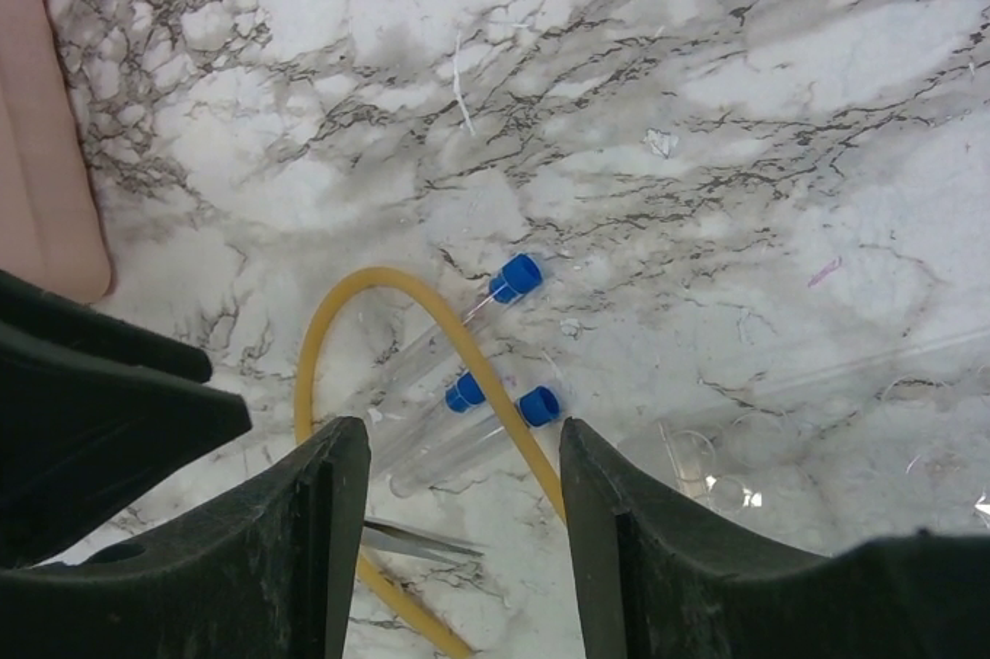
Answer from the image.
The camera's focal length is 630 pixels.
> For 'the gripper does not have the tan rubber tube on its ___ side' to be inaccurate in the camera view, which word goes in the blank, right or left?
Left.
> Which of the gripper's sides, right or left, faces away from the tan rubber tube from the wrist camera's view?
Right.
